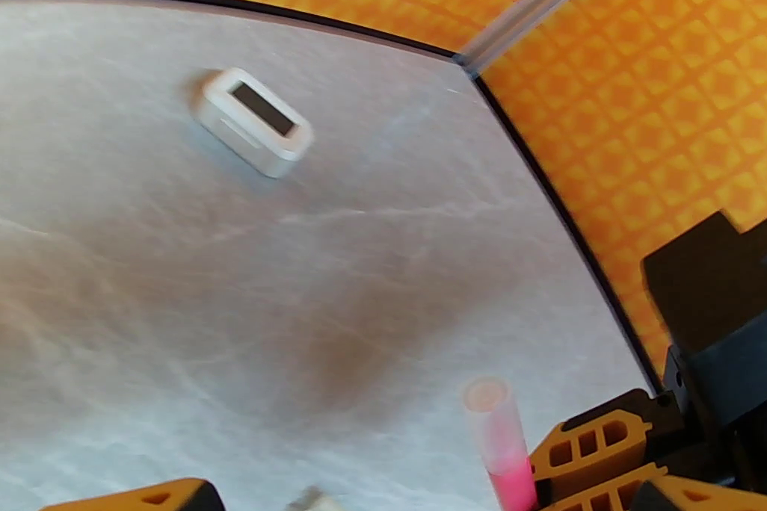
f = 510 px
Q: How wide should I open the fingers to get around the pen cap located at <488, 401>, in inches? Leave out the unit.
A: 0.6
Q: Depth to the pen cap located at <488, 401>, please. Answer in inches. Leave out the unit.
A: 5.4
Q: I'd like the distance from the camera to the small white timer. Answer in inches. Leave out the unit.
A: 13.0
